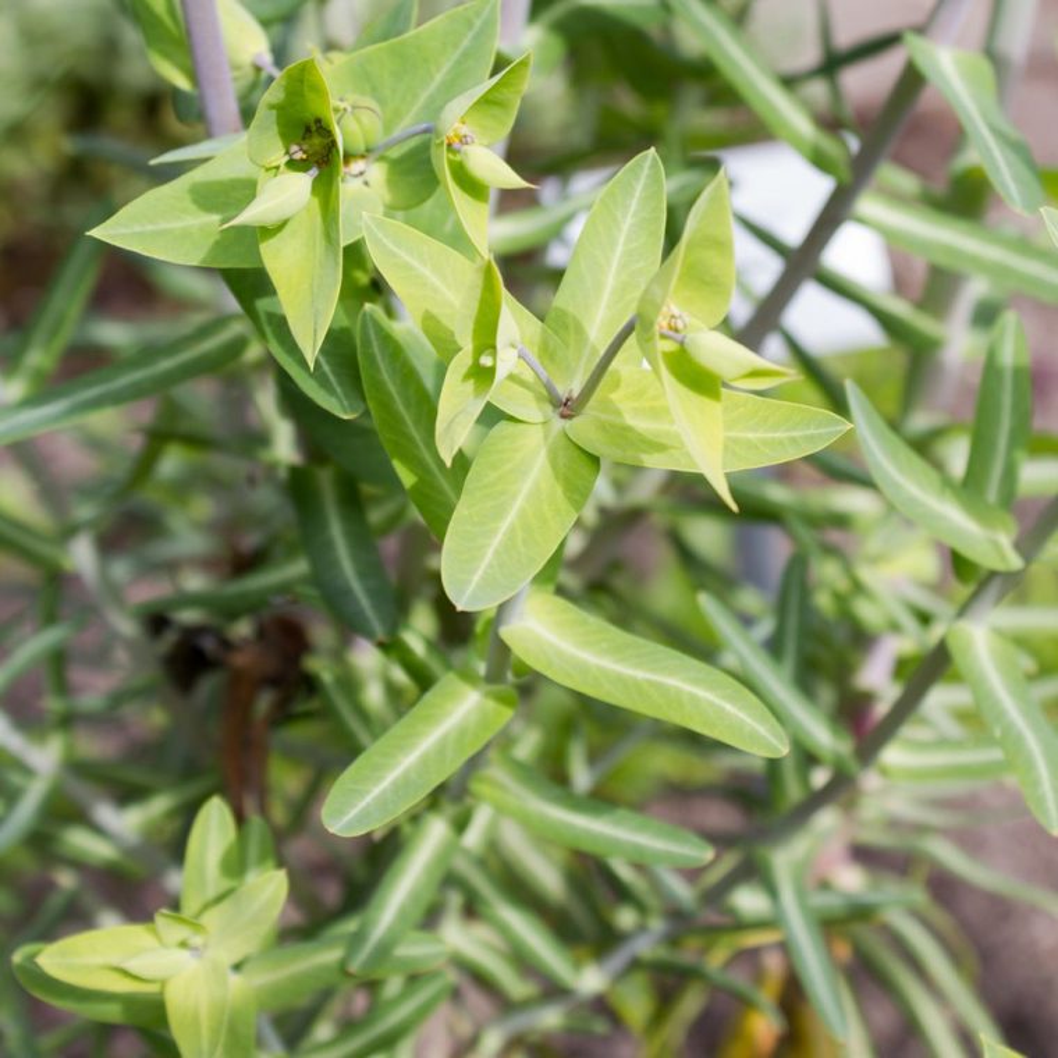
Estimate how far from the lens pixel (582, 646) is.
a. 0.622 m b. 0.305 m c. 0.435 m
c
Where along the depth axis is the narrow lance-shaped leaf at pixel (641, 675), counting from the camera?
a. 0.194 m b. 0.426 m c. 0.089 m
b
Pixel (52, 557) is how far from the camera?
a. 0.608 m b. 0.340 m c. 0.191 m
a
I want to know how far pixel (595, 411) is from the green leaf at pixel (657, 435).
0.014 m.
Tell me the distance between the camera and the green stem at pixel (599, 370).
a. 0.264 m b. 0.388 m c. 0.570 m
b
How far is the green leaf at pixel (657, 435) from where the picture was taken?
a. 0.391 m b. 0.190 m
a
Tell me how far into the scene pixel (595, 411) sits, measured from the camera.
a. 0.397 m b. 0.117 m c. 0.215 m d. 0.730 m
a
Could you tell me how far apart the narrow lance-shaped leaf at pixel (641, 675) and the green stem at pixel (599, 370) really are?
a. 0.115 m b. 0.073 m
b
